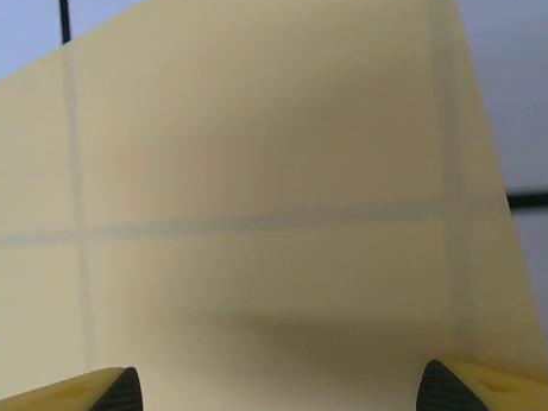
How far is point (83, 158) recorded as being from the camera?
0.131 meters

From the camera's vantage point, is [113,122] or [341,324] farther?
[113,122]

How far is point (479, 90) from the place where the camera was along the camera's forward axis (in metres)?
0.088

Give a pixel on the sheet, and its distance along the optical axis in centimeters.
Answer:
(250,200), 10.9 centimeters

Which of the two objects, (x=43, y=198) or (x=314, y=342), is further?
(x=43, y=198)

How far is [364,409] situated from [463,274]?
3.5cm

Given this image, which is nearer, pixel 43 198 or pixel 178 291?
pixel 178 291

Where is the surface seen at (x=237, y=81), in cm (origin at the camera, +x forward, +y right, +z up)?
(11.0, -0.9, 2.9)

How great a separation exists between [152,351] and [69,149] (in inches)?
2.42

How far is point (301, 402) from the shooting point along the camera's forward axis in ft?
0.341

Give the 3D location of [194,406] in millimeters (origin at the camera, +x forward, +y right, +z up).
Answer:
(117, -20, -51)

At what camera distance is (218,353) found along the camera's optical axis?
0.113 meters

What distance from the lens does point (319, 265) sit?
0.334 feet

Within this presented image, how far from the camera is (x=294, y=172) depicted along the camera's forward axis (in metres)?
0.104

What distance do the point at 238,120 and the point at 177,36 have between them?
0.092ft

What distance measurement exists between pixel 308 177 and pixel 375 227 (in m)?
0.018

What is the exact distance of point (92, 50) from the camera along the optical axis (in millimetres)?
129

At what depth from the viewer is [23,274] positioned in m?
0.144
